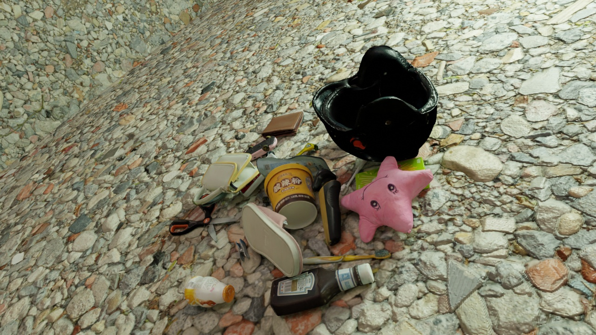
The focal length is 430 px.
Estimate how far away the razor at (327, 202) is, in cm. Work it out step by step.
Edge pixels: (327, 169), (328, 245)
Physical span parallel to the image plane ≈ 16.3 cm
Span in the image = √((328 - 327)² + (245 - 169)²) = 76 px
Depth = focal length · physical span / span in the image = 430 · 16.3 / 76 = 92.2 cm
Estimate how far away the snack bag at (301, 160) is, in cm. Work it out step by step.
Edge pixels: (256, 165), (328, 166)
Physical span parallel to the image plane ≈ 17.9 cm
Span in the image = √((328 - 256)² + (166 - 165)²) = 72 px
Depth = focal length · physical span / span in the image = 430 · 17.9 / 72 = 106.9 cm
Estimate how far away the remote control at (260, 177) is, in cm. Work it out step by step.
Edge pixels: (272, 151), (240, 192)
Physical span parallel to the image plane ≈ 14.1 cm
Span in the image = √((272 - 240)² + (192 - 151)²) = 52 px
Depth = focal length · physical span / span in the image = 430 · 14.1 / 52 = 116.6 cm
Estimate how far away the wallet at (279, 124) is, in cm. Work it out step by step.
Edge pixels: (263, 130), (301, 123)
Physical span parallel to the image plane ≈ 12.1 cm
Span in the image = √((301 - 263)² + (130 - 123)²) = 39 px
Depth = focal length · physical span / span in the image = 430 · 12.1 / 39 = 133.4 cm
